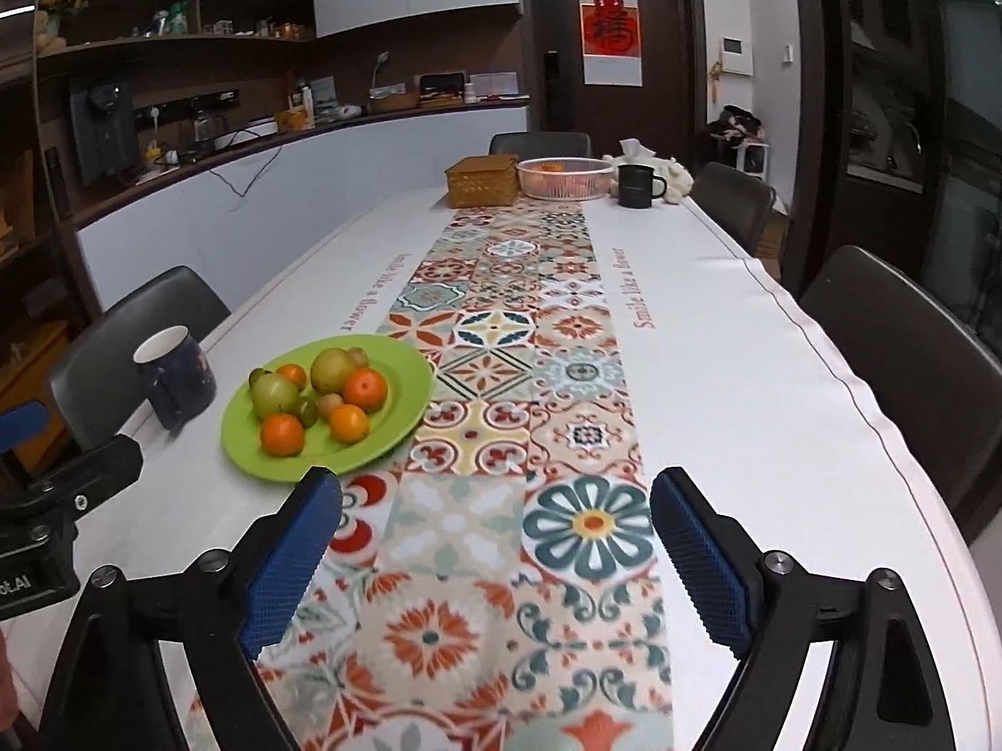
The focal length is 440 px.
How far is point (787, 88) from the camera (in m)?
1.412
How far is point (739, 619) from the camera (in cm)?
5.9
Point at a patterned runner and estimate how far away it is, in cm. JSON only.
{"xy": [480, 628], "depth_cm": 22.4}
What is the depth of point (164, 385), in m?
0.367
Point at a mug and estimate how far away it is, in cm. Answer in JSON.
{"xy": [180, 389], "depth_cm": 38.3}
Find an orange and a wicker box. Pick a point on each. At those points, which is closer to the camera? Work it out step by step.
Orange: at (283, 433), depth ≈ 33.4 cm
Wicker box: at (480, 181), depth ≈ 98.5 cm
Compare the depths: 33.4 < 98.5
Closer: orange
